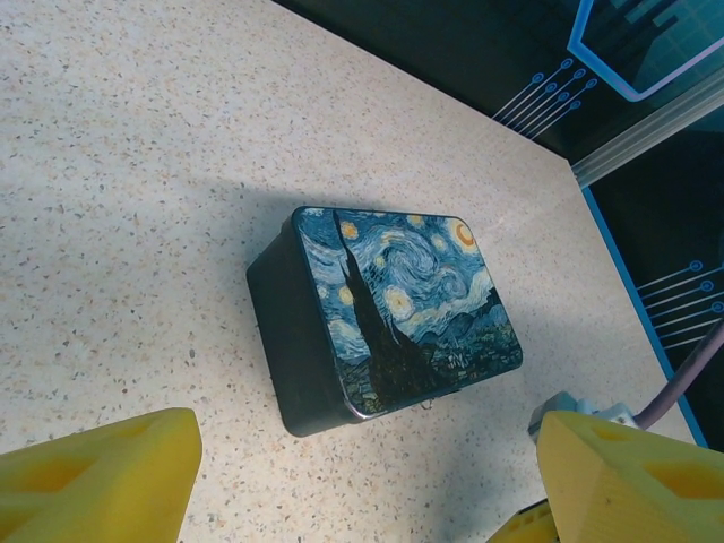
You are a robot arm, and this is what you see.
Q: how far left or right do the fingers have to go to be in line with the painted tin near (x=407, y=307)
Use a full sentence.
A: The lateral shift required before the jaws line up with the painted tin near (x=407, y=307) is 2.5 cm to the right.
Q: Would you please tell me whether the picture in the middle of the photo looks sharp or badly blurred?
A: Fairly sharp
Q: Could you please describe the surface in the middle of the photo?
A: A pale, speckled surface
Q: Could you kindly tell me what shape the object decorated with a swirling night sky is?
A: It is a rectangular box with rounded corners.
